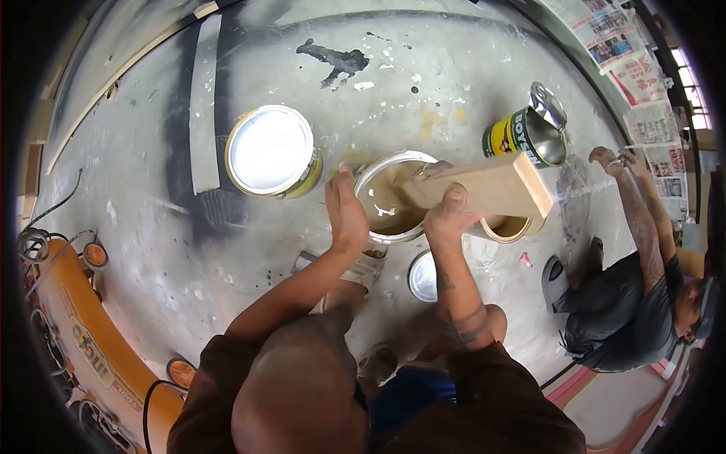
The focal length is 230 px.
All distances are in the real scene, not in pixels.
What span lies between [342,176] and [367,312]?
0.44 meters

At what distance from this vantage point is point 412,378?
0.42 meters

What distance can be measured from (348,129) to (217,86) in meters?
0.44

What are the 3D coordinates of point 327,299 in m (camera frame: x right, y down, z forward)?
(-0.115, 0.190, 0.557)

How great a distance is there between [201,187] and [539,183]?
2.348 feet

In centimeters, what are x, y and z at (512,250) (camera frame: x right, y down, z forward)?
(45.7, 8.6, 65.5)

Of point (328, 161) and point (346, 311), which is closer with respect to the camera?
point (346, 311)

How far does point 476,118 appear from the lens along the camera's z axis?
60.1 cm

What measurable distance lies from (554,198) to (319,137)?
2.721ft

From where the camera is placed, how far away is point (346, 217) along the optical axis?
0.33 metres

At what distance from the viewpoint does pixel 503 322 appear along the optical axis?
1.583 ft

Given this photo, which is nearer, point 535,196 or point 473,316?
point 535,196

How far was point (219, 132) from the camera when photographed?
51.1cm

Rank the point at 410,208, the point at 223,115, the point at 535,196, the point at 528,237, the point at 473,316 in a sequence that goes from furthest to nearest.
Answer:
the point at 528,237 > the point at 223,115 > the point at 410,208 > the point at 473,316 > the point at 535,196

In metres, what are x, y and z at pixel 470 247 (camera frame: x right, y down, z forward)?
(0.283, 0.067, 0.630)

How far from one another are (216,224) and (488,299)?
844 mm

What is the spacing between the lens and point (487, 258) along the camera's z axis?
2.107 feet

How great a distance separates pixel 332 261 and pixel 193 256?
1.712 feet

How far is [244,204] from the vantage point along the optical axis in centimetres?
54.3

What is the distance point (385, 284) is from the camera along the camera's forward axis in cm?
61.4

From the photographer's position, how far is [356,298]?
0.53 metres

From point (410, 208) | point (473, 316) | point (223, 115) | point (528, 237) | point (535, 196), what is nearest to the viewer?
point (535, 196)

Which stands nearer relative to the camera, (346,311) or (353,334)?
(346,311)
